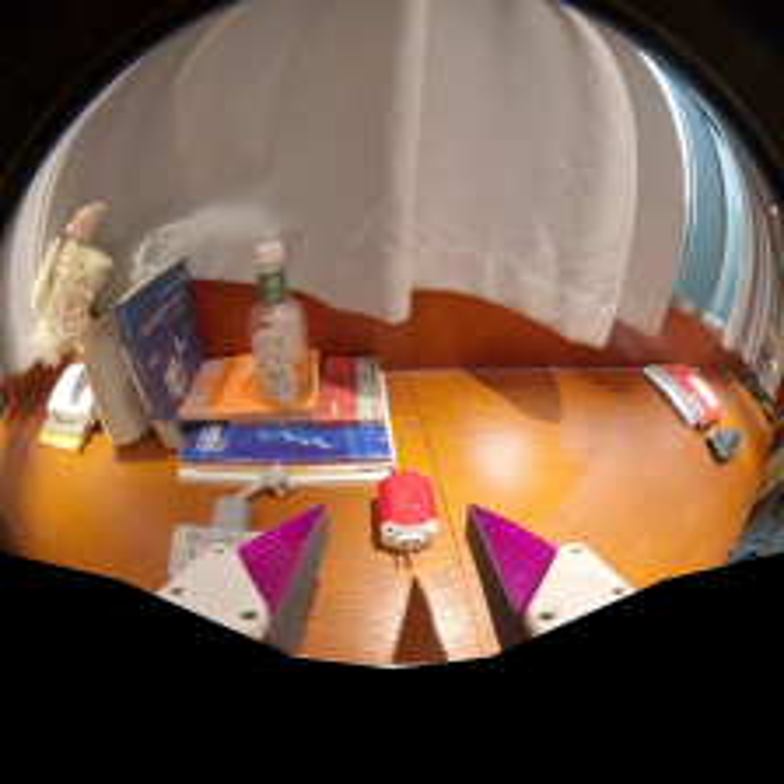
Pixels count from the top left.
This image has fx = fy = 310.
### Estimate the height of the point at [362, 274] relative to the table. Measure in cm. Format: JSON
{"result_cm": 21.7}

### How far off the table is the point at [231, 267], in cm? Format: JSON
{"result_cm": 21.1}

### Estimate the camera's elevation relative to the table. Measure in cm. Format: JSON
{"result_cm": 31.6}

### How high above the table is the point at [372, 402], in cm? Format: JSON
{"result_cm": 4.0}

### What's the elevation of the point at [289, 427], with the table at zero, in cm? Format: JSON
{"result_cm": 2.7}

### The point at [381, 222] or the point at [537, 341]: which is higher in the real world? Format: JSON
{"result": "point at [381, 222]"}

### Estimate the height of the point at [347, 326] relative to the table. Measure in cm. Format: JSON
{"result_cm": 9.2}

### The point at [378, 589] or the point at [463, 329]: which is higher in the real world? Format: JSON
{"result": "point at [463, 329]"}

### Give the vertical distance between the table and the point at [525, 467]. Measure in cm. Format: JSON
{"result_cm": 0.0}

